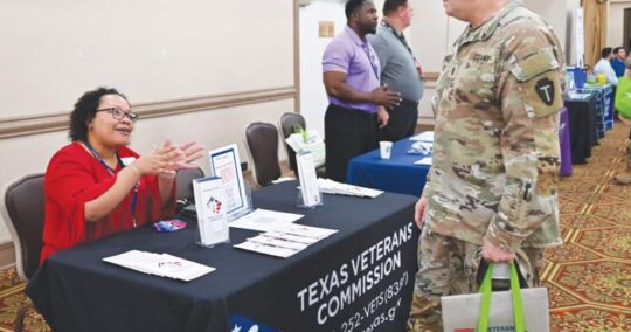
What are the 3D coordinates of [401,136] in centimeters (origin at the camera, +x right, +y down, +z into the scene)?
(59, -21, 444)

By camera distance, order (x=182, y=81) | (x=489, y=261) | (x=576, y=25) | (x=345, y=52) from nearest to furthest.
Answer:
(x=489, y=261), (x=345, y=52), (x=182, y=81), (x=576, y=25)

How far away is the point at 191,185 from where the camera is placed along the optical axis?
2.79 meters

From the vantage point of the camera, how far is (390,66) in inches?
171

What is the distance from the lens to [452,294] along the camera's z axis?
1.99m

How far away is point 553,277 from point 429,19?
233 inches

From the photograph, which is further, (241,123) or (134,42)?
(241,123)

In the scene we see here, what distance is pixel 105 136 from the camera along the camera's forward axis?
2.25 m

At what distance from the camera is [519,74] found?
1.63m

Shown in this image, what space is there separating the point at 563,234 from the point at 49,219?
11.7 ft

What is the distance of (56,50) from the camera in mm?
3780

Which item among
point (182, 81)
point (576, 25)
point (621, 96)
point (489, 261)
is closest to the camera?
point (489, 261)

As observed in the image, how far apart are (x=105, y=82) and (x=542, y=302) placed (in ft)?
10.7

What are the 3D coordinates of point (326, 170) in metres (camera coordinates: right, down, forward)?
(0.07, 0.03, 4.32)

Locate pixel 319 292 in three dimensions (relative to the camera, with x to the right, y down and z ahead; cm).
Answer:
(1, 39, 198)

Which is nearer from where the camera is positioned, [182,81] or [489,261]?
[489,261]

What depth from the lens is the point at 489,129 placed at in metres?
1.76

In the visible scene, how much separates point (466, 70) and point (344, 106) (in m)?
2.32

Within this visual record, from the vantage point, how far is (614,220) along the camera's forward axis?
485 cm

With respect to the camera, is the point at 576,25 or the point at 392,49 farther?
the point at 576,25

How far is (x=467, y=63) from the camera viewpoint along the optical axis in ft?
5.80

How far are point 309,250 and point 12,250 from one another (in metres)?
2.51

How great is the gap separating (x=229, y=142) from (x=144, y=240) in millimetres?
3436
